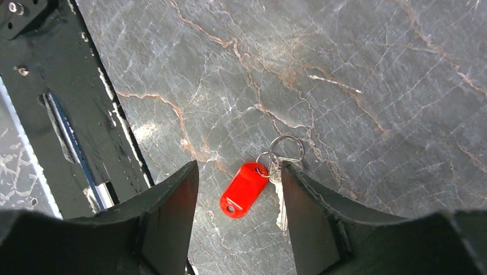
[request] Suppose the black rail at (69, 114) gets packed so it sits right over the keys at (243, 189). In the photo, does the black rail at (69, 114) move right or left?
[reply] Right.
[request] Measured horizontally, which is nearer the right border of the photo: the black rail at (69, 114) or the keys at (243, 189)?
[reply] The keys.
